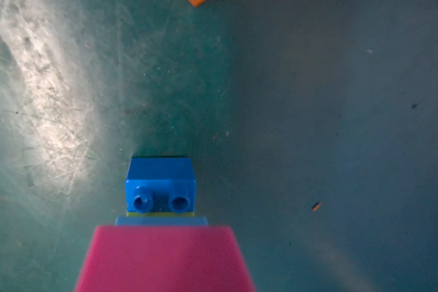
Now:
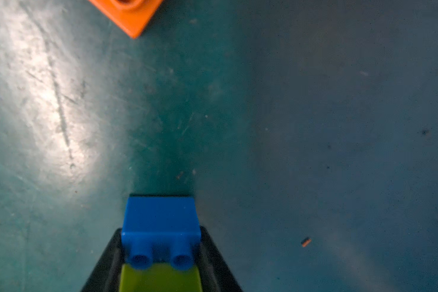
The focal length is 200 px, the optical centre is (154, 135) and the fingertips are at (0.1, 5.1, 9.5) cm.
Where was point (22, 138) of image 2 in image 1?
[81, 92]
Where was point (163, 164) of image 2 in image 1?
[201, 124]
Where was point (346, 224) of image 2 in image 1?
[350, 189]
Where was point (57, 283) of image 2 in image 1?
[87, 245]
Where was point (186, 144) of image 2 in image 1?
[223, 107]
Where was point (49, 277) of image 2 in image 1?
[82, 238]
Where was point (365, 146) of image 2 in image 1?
[368, 116]
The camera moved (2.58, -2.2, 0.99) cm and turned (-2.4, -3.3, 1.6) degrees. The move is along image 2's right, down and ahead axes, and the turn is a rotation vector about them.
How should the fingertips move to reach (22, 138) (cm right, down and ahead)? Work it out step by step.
In image 1: (81, 92)
Lens distortion: small
With the camera's turn undone = (81, 92) rotated by (2.4, 3.3, -1.6) degrees = (92, 86)
Parallax in x = 92 - 22 = 70 px
Pixels from centre = 92 - 154 = -62 px
Depth = (focal length * move right - pixels from centre * move ahead) / parallax = (200 * 2.58 - (-62) * 0.99) / 70 = (516 - (-61.38)) / 70 = 577.38 / 70 = 8.2 cm
Right of the camera = (x - centre x) * depth / focal length = (22 - 154) * 8.2 / 200 = -5.4 cm
Down from the camera = (y - centre y) * depth / focal length = (138 - 135) * 8.2 / 200 = 0.1 cm
Offset = (right, down, depth) - fingertips = (-5.4, 0.1, 8.2) - (0.1, 5.1, 9.5) = (-5.5, -5.0, -1.3) cm
Would the fingertips close on that exact spot? no
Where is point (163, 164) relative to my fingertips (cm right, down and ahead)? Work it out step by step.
In image 1: (201, 124)
Lens distortion: small
With the camera's turn undone = (201, 124) rotated by (2.4, 3.3, -1.6) degrees = (213, 114)
Parallax in x = 213 - 163 = 50 px
Pixels from centre = 213 - 154 = 59 px
Depth = (focal length * move right - pixels from centre * move ahead) / parallax = (200 * 2.58 - 59 * 0.99) / 50 = (516 - 58.41) / 50 = 457.59 / 50 = 9.2 cm
Right of the camera = (x - centre x) * depth / focal length = (163 - 154) * 9.2 / 200 = 0.4 cm
Down from the camera = (y - centre y) * depth / focal length = (164 - 135) * 9.2 / 200 = 1.3 cm
Offset = (right, down, depth) - fingertips = (0.4, 1.3, 9.2) - (0.1, 5.1, 9.5) = (0.3, -3.8, -0.3) cm
Would the fingertips close on that exact spot? no
